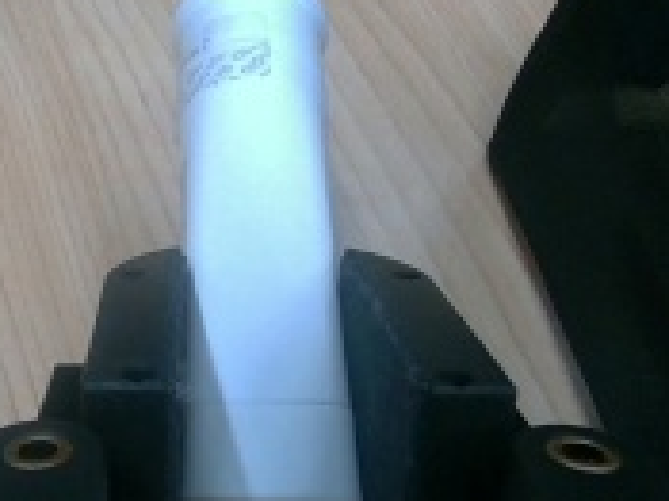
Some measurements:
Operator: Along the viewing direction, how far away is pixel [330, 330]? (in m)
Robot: 0.100m
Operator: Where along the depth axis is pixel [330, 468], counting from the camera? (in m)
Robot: 0.089m
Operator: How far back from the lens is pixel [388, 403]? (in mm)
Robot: 83mm
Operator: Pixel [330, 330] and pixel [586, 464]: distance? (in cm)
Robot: 3.4cm
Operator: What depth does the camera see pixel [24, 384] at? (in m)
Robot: 0.138m
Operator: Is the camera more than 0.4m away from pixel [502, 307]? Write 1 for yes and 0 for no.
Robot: 0
